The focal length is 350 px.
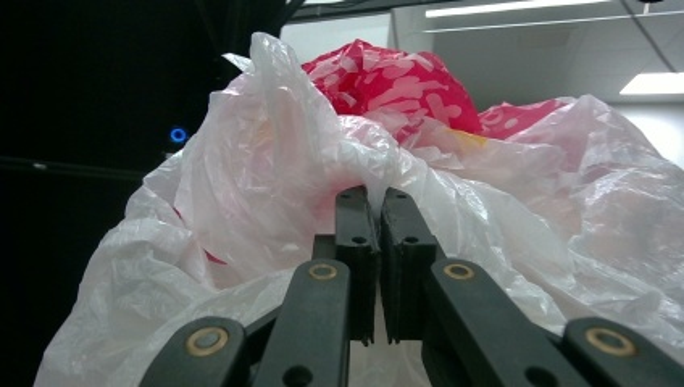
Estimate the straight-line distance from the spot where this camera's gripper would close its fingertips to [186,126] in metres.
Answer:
1.67

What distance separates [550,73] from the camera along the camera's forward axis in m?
2.81

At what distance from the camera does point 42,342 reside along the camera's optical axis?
127.3 cm

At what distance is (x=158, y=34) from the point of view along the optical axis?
4.480 feet

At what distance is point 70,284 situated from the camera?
4.288 feet

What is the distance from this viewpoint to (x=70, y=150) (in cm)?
118.6

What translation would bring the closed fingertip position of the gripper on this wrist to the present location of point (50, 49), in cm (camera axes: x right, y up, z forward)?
(-89.5, 44.7, 95.1)

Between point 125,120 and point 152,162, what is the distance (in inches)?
8.23

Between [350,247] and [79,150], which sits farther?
[79,150]

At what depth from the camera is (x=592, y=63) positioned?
2713 millimetres

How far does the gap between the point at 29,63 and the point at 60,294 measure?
807 mm

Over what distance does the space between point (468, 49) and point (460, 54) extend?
0.07 metres

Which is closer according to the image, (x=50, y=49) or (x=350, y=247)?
(x=350, y=247)

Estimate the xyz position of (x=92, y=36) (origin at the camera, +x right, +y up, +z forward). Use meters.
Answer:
(-0.825, 0.522, 1.155)

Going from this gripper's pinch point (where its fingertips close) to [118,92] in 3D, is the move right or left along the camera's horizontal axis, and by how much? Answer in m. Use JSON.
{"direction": "left", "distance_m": 0.831}

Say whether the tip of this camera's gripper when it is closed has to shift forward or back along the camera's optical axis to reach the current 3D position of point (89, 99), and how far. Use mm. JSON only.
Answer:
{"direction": "forward", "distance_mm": 1090}

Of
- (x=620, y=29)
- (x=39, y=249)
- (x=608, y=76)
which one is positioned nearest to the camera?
(x=39, y=249)

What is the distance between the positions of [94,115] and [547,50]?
117.26 inches

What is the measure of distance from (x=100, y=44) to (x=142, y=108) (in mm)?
266

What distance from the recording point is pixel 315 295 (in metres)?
0.07

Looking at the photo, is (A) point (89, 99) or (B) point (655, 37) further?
(B) point (655, 37)

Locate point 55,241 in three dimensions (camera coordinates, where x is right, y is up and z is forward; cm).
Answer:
(-100.7, -16.9, 122.6)

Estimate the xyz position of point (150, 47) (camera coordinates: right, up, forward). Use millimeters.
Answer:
(-737, 565, 1349)

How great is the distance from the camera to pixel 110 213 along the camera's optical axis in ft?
4.51

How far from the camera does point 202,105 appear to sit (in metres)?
1.65

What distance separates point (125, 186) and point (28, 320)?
0.55 m

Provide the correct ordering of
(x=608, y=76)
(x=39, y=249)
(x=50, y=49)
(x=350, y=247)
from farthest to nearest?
1. (x=608, y=76)
2. (x=39, y=249)
3. (x=50, y=49)
4. (x=350, y=247)
